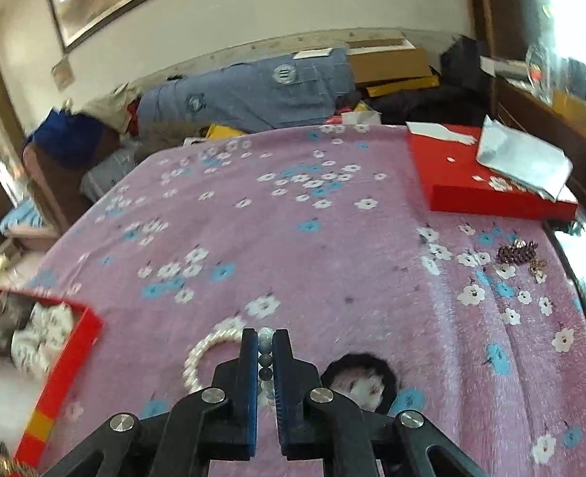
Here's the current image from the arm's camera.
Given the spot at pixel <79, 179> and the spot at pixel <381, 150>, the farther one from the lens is the spot at pixel <79, 179>.
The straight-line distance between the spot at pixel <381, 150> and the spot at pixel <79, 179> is 177.2 cm.
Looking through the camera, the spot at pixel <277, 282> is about 26.9 cm away.
